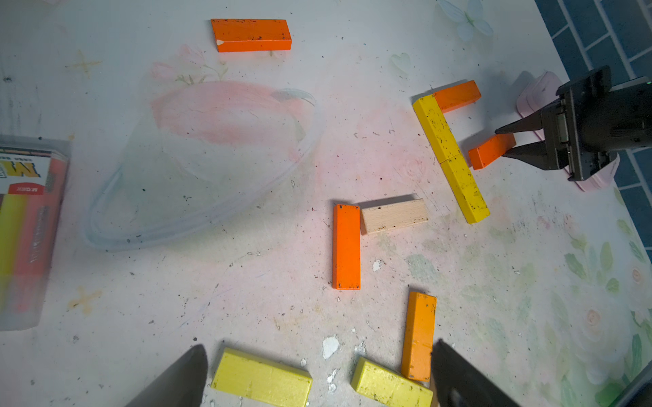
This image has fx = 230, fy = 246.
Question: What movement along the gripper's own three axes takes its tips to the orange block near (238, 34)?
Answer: 9.3 centimeters to the left, 14.3 centimeters up, 26.2 centimeters forward.

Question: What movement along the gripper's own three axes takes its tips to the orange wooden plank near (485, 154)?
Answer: 23.0 centimeters to the right, 1.5 centimeters up, 25.5 centimeters forward.

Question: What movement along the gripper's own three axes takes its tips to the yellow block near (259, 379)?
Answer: 5.6 centimeters to the left, 13.4 centimeters down, 6.2 centimeters forward.

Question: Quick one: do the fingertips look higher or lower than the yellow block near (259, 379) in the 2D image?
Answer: Higher.

